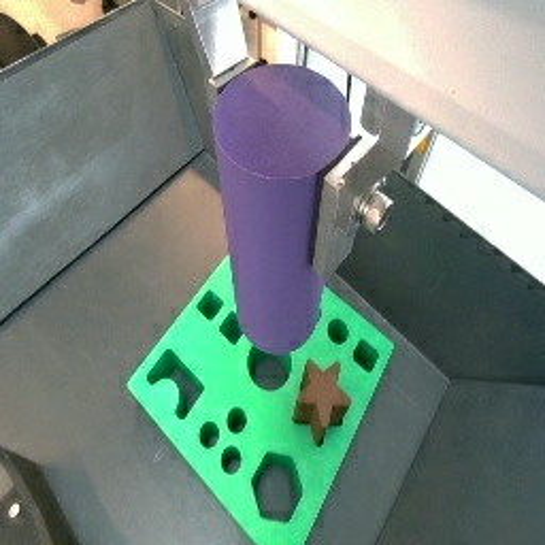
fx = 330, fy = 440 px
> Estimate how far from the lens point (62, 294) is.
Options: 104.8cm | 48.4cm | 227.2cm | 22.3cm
48.4cm
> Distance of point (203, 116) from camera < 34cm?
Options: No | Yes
No
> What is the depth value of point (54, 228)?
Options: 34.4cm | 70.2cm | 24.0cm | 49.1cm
49.1cm
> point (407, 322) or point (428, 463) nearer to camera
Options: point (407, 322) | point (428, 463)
point (428, 463)
